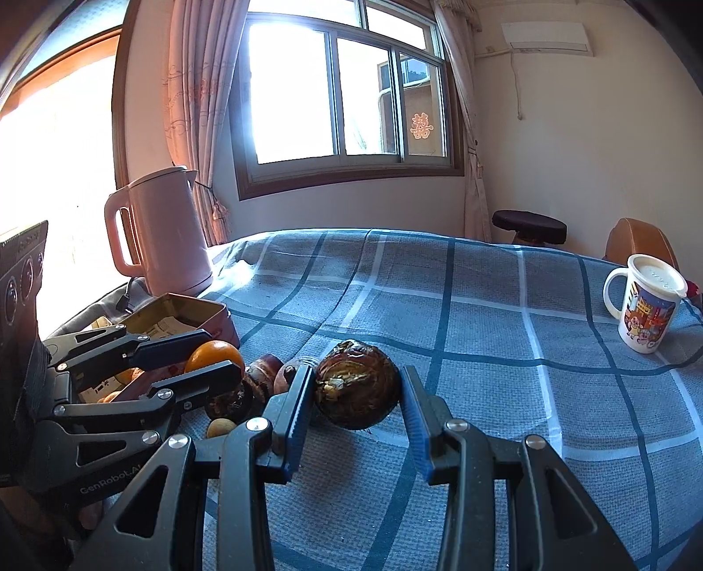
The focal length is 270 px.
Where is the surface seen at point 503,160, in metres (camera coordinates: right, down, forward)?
(1.327, -1.124, 1.939)

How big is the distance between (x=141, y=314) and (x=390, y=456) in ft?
1.119

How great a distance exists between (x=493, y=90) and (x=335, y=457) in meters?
2.742

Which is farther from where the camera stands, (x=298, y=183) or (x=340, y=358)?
(x=298, y=183)

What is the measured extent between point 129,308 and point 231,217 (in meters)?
0.807

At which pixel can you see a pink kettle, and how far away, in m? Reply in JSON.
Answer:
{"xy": [164, 233], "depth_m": 0.371}

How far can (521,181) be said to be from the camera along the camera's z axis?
188.7 centimetres

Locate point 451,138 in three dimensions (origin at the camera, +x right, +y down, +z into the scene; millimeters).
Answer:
(811, -1226, 1890)

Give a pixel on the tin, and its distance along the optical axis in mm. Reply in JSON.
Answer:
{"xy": [184, 312], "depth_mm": 319}

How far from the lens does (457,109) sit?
1.782 m

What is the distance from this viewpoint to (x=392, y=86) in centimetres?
147.6

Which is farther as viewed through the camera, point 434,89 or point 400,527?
point 434,89

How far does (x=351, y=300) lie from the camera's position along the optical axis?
0.335m

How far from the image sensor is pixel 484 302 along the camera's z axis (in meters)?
0.308

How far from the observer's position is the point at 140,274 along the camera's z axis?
0.390 metres

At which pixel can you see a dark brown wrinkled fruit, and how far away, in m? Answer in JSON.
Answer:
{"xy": [357, 387], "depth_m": 0.099}

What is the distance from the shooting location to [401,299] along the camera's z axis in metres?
0.333

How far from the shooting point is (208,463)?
0.194 feet

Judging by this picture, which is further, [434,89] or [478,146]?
[478,146]

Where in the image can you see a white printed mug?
(645, 303)

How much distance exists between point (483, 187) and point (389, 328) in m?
2.260
